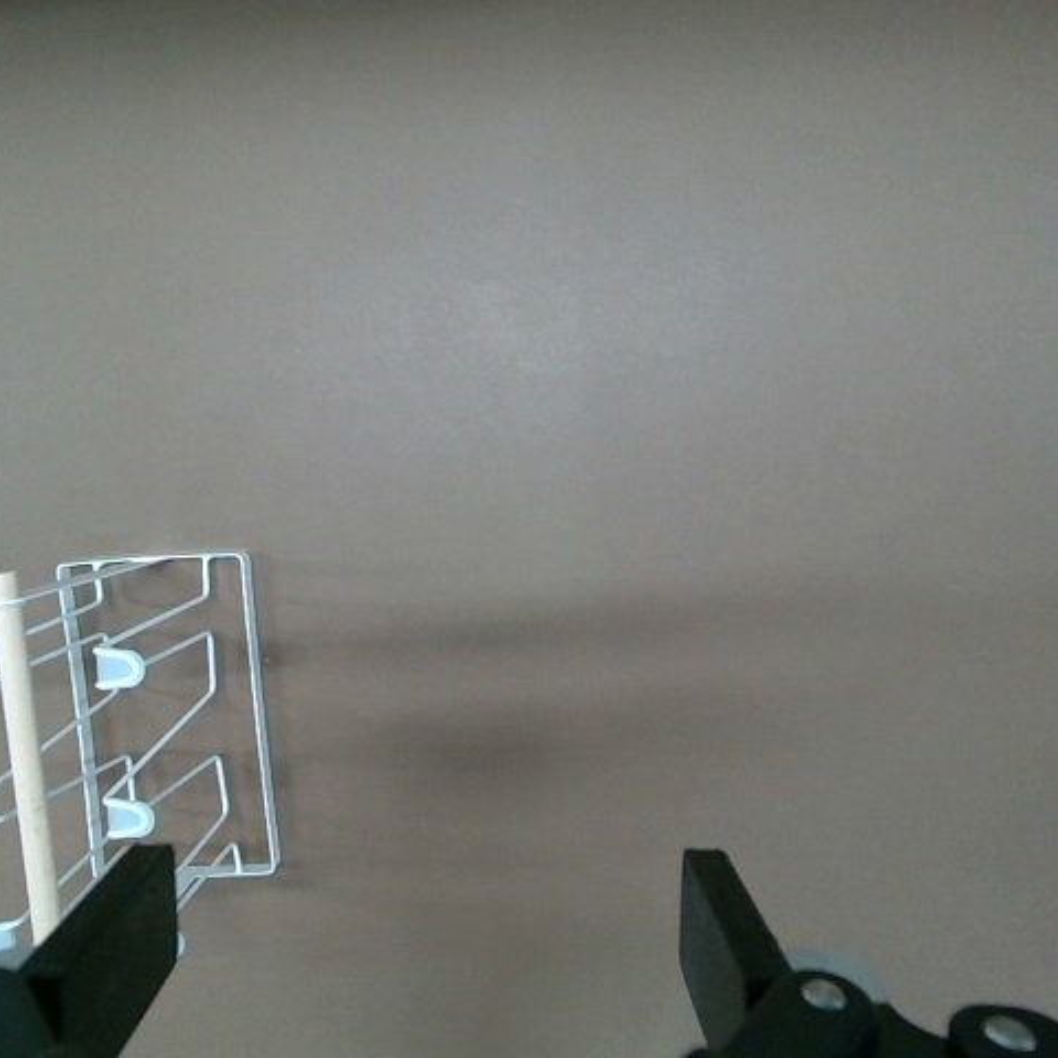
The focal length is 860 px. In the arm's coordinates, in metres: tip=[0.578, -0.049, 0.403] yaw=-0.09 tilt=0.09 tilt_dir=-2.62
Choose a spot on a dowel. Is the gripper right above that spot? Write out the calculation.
Dowel: at (25, 761)
Spot straight below the gripper: (517, 547)
Gap right in the image ≈ -0.241 m
Gap up in the image ≈ -0.080 m
Image right, in the arm's axes = (cos(yaw), sin(yaw)) = (cos(-0.09), sin(-0.09)) = (0.996, -0.090)
Image up, in the arm's axes = (-sin(yaw), cos(yaw)) = (0.090, 0.996)
Move = gap right × image right + gap up × image up = -0.241 × (0.996, -0.090) + (-0.080) × (0.090, 0.996) = (-0.247, -0.058) m
Target = tip + move = (0.578, -0.049) + (-0.247, -0.058) = (0.331, -0.107) m
Distance to move = √((-0.247)² + (-0.058)²) = 0.254 m
Lined up (within 0.02 m)? 0.254 ≥ 0.02, so no
